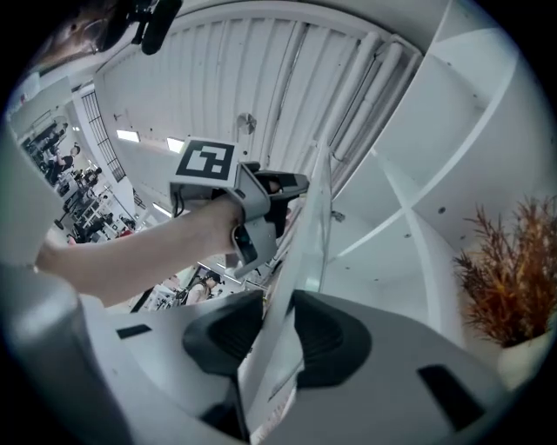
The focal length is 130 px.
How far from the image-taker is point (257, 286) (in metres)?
2.80

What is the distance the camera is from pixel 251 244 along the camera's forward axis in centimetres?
13.7

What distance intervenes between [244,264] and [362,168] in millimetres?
513

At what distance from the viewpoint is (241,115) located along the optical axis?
2.914ft

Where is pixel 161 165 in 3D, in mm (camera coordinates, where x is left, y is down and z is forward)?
(2553, -1288, 2145)

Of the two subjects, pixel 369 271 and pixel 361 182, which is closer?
pixel 369 271

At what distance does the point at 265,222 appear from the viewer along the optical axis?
0.15 meters

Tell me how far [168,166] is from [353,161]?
3.22 meters

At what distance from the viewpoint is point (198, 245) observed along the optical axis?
0.379ft

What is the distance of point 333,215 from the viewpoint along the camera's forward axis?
0.51 metres

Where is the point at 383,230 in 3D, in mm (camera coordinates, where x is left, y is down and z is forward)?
(-204, 12, 216)

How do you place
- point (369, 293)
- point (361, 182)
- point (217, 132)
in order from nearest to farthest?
1. point (369, 293)
2. point (361, 182)
3. point (217, 132)

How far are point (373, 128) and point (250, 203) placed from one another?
3.714ft

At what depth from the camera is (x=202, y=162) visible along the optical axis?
4.33 inches

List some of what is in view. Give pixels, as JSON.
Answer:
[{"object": "door panel", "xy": [310, 226]}]

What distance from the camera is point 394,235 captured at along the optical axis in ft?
0.69

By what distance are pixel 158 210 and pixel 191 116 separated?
362.4 cm
